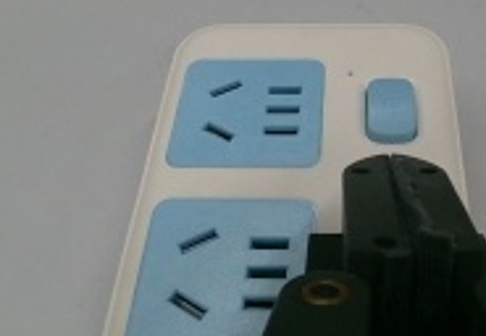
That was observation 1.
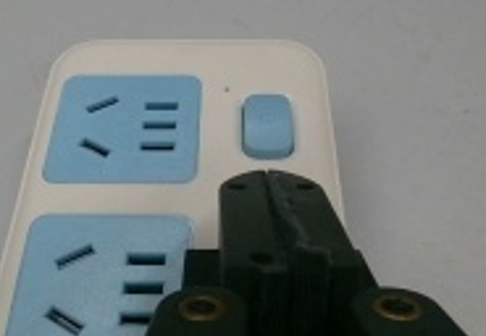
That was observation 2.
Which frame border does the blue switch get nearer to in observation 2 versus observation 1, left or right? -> left
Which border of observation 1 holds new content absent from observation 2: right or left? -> left
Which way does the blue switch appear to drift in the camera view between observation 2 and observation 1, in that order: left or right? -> right
